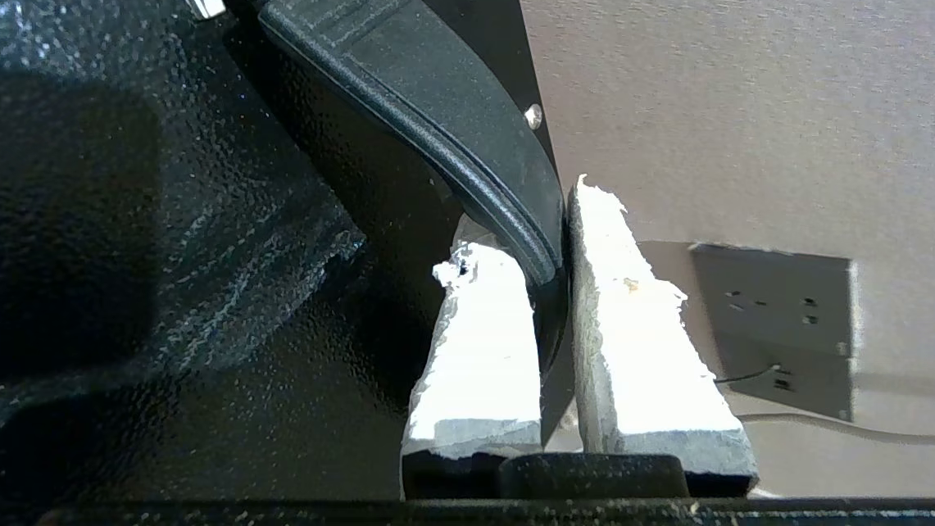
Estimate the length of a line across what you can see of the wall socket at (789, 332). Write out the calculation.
Actual span ≈ 9.3 cm
Opposite edges: (713, 332), (852, 333)
Span in pixels = √((852 − 713)² + (333 − 332)²) = 139 px
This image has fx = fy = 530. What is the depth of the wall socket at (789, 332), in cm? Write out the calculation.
Distance = focal length × actual span ÷ span in pixels = 530 × 9.3 ÷ 139 = 35.5 cm
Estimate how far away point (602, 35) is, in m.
0.281
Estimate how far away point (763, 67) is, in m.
0.247
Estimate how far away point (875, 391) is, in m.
0.358
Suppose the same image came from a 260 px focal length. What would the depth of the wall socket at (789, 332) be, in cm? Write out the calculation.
Distance = focal length × actual span ÷ span in pixels = 260 × 9.3 ÷ 139 = 17.4 cm
